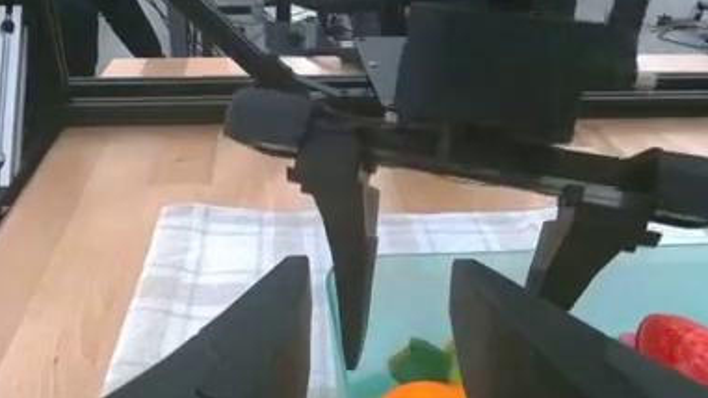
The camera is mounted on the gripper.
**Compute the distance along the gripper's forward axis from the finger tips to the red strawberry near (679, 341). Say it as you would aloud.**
five inches

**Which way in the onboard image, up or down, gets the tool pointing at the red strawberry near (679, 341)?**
down

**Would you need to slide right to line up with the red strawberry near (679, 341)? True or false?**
true

